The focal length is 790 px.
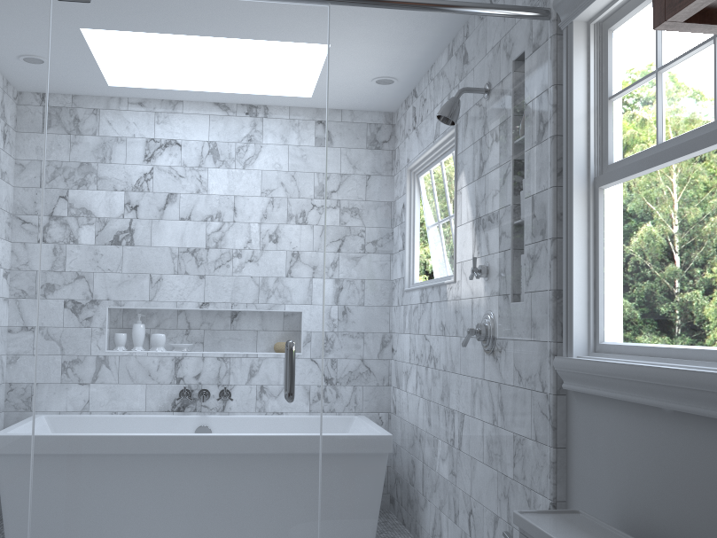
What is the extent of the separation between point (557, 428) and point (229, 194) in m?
5.01

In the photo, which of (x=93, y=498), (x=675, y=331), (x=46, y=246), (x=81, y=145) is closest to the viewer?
(x=93, y=498)

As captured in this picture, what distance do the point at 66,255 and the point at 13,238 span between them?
48 centimetres

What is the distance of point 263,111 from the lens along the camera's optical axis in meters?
7.45

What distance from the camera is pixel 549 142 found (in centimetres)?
252

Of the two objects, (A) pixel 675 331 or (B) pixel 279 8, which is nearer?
(B) pixel 279 8

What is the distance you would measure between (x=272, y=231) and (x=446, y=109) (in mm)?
1831

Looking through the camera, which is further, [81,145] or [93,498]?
[81,145]

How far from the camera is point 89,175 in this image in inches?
270

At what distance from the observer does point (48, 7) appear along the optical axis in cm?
640

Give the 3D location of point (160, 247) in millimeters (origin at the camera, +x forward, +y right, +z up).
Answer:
(6625, -1678, 181)

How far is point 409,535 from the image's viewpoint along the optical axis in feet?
19.0

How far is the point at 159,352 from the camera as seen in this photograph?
621 centimetres

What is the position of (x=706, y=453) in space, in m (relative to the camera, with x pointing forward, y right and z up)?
(1.73, 0.76, -0.40)

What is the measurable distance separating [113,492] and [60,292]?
1.98 m

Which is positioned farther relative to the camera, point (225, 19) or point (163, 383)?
point (225, 19)

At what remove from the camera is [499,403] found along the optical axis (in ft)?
17.1

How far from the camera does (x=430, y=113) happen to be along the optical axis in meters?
7.12

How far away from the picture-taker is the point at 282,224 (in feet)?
22.8

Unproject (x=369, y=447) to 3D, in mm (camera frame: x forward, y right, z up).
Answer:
(5607, 75, -1273)

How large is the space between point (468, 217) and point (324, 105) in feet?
7.15

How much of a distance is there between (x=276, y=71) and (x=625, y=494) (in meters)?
6.14

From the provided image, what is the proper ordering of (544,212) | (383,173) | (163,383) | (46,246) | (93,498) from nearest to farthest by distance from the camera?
(93,498) → (544,212) → (163,383) → (46,246) → (383,173)
